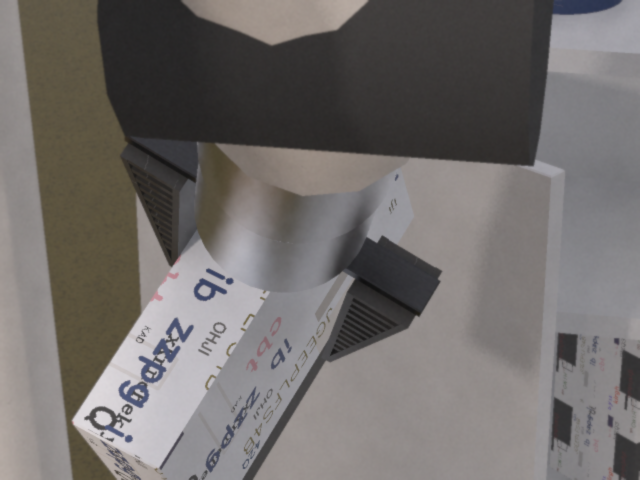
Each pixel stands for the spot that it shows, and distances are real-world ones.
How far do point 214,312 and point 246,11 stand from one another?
31.5 centimetres

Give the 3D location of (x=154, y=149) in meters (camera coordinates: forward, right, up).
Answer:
(0.647, -0.055, 0.030)

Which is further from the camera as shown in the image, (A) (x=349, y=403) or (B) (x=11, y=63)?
(A) (x=349, y=403)

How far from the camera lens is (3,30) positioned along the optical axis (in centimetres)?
32.5

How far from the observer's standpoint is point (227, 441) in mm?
748

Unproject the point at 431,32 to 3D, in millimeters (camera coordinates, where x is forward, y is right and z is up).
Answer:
(424, 24, 45)

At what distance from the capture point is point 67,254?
3413 millimetres

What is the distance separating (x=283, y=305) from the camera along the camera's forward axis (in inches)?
29.16

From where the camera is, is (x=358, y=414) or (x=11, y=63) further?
(x=358, y=414)

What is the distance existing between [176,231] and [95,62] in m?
3.579

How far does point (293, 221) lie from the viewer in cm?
56.0

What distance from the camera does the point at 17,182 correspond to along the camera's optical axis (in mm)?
339

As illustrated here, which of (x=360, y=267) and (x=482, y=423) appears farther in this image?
(x=482, y=423)

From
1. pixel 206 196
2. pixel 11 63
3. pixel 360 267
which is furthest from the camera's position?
pixel 360 267

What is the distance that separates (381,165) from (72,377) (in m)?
2.564

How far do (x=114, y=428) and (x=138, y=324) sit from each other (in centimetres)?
4.1

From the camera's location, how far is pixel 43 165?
3.749 metres

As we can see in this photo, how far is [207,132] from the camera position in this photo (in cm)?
45.9

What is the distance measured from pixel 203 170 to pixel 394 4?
0.165 m

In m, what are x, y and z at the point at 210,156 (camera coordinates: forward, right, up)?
(0.558, -0.031, 0.024)

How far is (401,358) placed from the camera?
4.332ft

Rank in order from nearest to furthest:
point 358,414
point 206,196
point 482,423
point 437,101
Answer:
point 437,101, point 206,196, point 482,423, point 358,414

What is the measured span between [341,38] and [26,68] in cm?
383.9
